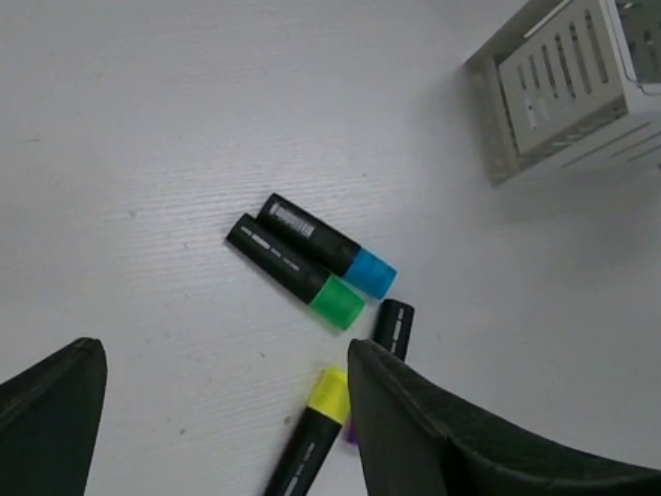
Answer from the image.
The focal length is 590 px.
As seen in the frame, should the green cap at 337,304 be carried up or down to reach the highlighter at 318,429? Answer: Down.
Lateral avoidance of the highlighter at 318,429: which direction should the gripper move? Answer: Left.
In the wrist camera image, which vertical direction is the blue-capped marker at 294,225 from the green cap at 337,304? Reply with down or up. Answer: Up.
In this image, should the gripper shift left or right to widen the gap between itself and the blue-capped marker at 294,225? Answer: Left.
